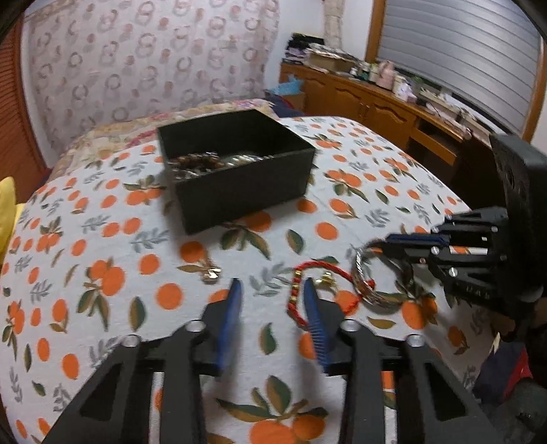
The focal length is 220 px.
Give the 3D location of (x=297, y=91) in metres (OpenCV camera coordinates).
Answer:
(0.212, -1.171, 1.725)

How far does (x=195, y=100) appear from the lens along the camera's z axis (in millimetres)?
1756

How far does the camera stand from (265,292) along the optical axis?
0.503 ft

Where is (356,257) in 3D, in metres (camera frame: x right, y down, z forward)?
(0.071, 0.030, 0.178)

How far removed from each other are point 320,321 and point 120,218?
8.20 inches

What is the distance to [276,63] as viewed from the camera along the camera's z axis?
1.858 m

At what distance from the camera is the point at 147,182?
0.228m

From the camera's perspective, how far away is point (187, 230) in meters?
0.175

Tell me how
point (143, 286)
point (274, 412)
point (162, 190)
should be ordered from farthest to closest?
point (162, 190) > point (143, 286) > point (274, 412)

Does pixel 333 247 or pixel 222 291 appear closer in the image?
pixel 222 291

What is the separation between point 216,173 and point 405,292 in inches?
7.19

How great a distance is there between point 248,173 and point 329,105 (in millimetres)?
1738

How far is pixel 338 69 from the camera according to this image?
1.418 m

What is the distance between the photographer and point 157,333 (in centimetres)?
12.0

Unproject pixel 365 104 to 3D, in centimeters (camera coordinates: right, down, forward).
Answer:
(64.0, -82.8, 129.1)

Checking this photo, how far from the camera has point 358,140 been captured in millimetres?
367

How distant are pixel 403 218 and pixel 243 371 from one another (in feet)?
0.745

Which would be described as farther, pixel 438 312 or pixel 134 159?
pixel 134 159

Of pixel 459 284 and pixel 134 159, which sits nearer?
pixel 459 284

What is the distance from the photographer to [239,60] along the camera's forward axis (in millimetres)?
1649

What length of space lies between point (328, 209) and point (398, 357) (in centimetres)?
17.4

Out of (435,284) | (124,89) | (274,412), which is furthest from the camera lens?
(124,89)

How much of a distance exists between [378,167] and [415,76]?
5.609 feet
